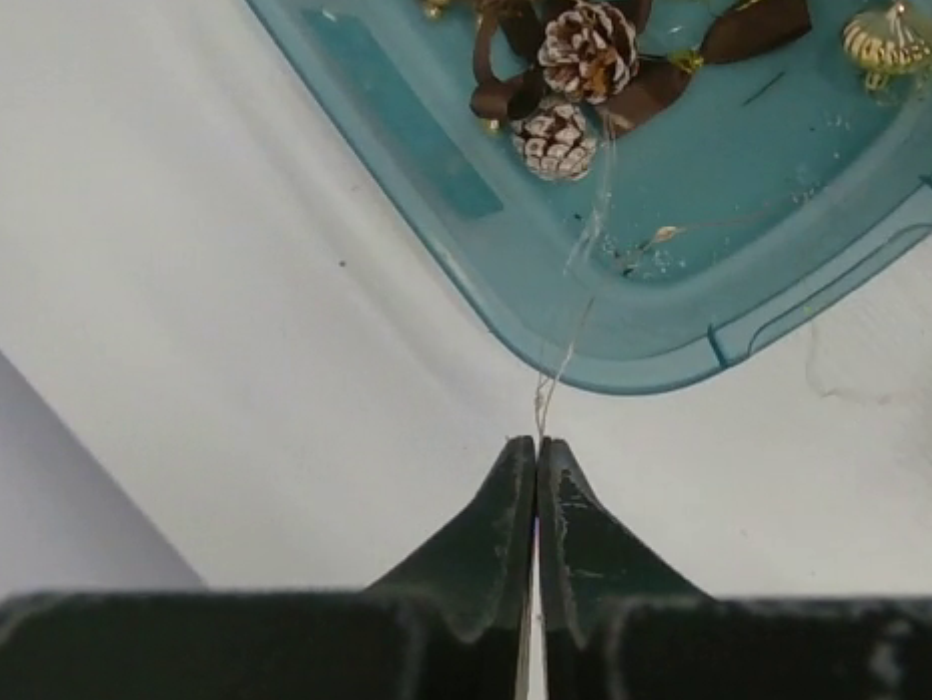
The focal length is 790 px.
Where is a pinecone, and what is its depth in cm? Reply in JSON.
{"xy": [590, 39], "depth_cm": 34.6}
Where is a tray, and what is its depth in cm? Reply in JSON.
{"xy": [800, 183], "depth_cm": 37.2}
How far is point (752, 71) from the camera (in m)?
0.368
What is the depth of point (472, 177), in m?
0.388
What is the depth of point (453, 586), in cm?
8.1
